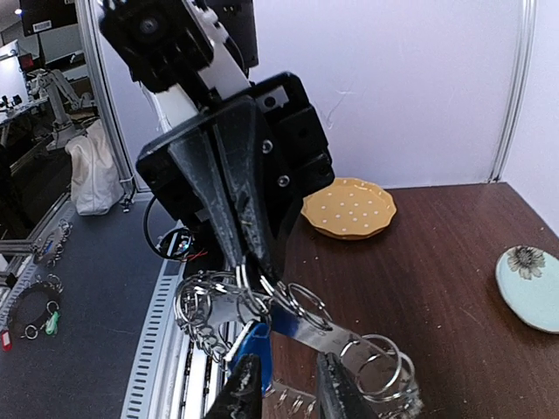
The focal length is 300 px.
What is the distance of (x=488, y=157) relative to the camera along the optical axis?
701 millimetres

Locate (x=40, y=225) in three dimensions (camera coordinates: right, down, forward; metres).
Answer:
(-0.659, 0.051, 0.618)

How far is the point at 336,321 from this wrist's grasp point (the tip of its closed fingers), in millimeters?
335

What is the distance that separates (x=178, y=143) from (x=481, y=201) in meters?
0.706

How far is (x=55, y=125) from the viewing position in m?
0.968

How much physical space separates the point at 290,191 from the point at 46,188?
11.051 feet

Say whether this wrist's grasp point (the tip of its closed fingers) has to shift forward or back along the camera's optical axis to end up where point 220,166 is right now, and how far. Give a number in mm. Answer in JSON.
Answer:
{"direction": "forward", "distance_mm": 25}

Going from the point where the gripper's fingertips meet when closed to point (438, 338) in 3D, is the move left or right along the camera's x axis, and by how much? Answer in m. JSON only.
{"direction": "right", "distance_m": 0.219}

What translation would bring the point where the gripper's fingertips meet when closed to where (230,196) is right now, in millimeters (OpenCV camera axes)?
(-22, -59, 18)

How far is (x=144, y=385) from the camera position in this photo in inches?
12.55

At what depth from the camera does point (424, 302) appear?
1.343 ft

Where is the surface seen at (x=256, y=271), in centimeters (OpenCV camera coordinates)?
(-0.9, 2.2, 9.9)

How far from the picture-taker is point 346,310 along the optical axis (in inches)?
16.31

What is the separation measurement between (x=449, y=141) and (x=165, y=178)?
73.8 cm

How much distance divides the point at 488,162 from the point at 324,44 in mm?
573

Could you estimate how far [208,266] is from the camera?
1.603ft

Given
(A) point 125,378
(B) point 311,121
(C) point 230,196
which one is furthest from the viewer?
(A) point 125,378

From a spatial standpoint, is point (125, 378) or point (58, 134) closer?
point (125, 378)

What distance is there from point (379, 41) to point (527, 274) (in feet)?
1.801

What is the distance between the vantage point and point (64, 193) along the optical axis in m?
0.748

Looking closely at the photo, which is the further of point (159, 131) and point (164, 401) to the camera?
point (159, 131)

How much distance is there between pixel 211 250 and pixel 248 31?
400 mm

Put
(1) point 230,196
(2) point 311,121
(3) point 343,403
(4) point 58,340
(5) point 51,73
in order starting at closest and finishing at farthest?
(3) point 343,403 < (1) point 230,196 < (2) point 311,121 < (4) point 58,340 < (5) point 51,73

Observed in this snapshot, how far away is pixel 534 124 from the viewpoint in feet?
1.763

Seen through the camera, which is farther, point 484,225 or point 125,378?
point 484,225

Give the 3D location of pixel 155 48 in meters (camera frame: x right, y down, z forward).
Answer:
(-0.056, -0.069, 0.108)

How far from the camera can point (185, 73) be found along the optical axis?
0.122m
